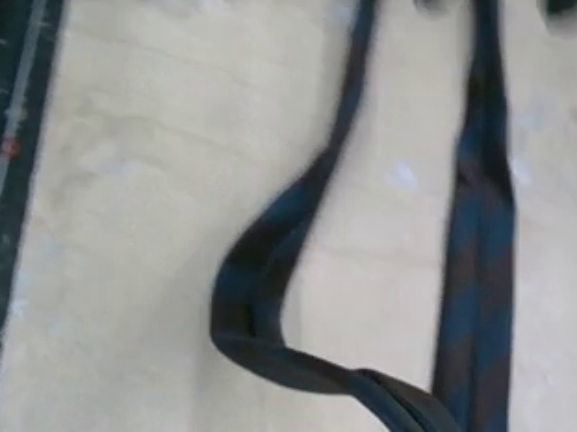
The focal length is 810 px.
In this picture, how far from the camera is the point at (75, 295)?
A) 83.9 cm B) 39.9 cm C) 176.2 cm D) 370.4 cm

B) 39.9 cm

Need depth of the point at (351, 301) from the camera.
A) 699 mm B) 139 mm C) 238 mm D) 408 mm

D) 408 mm

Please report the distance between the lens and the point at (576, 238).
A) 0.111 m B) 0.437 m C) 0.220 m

B) 0.437 m

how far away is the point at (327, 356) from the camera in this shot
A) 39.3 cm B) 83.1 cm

A) 39.3 cm

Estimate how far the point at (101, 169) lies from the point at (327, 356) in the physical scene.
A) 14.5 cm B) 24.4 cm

A) 14.5 cm

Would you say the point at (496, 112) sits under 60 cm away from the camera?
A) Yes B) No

A) Yes

